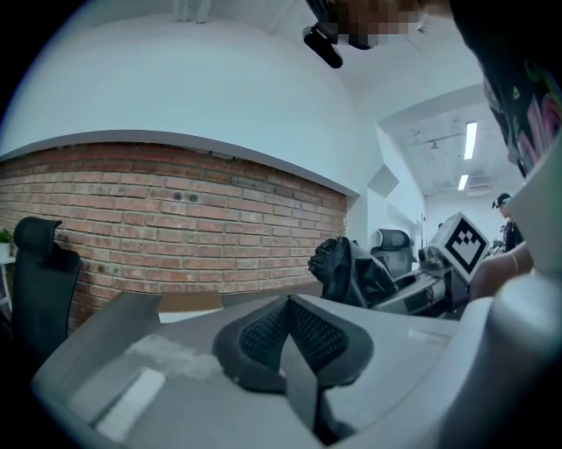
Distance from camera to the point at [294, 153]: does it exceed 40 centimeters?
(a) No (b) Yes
(b)
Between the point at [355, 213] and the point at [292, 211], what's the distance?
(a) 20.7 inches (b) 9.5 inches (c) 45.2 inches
(a)
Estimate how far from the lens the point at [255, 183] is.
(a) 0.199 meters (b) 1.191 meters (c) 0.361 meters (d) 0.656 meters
(d)
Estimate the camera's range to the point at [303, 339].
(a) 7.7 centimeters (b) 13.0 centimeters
(a)
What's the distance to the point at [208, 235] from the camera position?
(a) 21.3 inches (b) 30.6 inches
(a)
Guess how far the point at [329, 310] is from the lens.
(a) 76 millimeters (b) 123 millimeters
(a)
